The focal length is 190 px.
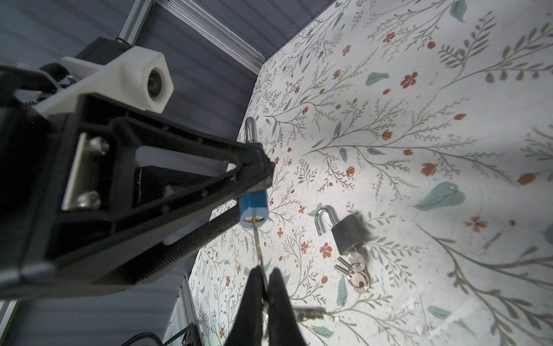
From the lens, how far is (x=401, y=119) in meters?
0.20

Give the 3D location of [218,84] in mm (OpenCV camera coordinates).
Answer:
(-166, -269, 666)

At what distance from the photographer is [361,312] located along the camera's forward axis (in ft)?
0.58

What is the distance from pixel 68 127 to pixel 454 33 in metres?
0.30

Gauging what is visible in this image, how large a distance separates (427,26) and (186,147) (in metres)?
0.28

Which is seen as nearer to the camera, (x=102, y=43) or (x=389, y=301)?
(x=102, y=43)

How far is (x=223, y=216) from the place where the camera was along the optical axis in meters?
0.12

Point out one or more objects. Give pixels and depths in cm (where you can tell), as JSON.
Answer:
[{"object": "blue padlock", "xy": [253, 207], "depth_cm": 9.1}, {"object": "thin silver key", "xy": [257, 246]}]

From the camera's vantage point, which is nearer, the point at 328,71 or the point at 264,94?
the point at 328,71

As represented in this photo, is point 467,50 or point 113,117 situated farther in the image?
point 467,50

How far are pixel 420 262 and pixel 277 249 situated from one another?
187 millimetres

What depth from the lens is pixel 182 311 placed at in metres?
0.55

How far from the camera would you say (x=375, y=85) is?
247mm

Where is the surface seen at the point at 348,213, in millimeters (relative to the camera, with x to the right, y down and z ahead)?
(93, 48, 221)

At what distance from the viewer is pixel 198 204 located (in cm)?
7.6

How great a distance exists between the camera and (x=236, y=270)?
0.38 meters

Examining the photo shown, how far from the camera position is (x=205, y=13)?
1.972ft

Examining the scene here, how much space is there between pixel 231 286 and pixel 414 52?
0.44m
